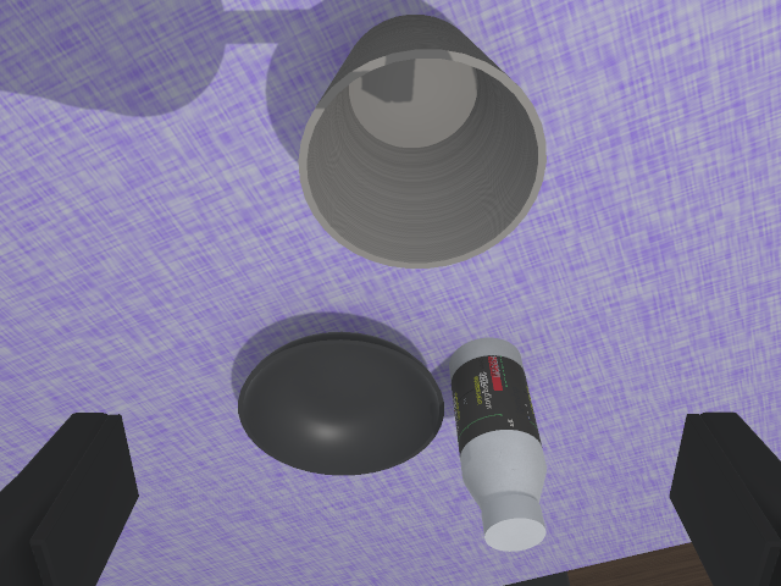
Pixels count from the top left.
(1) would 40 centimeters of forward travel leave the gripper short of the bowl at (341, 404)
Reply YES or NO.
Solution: NO
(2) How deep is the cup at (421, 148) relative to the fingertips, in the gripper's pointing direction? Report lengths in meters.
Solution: 0.222
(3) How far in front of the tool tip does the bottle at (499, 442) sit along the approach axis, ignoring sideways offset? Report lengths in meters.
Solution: 0.184
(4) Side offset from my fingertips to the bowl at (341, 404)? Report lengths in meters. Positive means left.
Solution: 0.037
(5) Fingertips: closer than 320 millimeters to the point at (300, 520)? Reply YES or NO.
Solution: NO
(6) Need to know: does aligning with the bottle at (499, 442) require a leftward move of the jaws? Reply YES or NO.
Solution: NO
